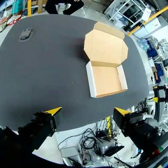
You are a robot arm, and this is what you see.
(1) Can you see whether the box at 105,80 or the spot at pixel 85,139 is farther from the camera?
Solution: the spot at pixel 85,139
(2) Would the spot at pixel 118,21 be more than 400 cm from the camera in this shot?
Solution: nope
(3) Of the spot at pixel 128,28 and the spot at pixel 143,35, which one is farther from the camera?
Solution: the spot at pixel 143,35
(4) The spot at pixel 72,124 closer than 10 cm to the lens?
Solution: nope
